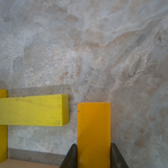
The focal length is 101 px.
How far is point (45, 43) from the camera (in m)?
0.12
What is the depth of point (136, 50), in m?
0.10
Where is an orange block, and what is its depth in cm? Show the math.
Position in the image: (93, 124)
Edge pixels: (77, 138), (110, 138)
Size in the image = 110 - 77 = 33 px
True size: about 2.7 cm
Depth = focal length * true size / size in the image = 101 * 2.7 / 33 = 8.3 cm
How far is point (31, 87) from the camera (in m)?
0.13
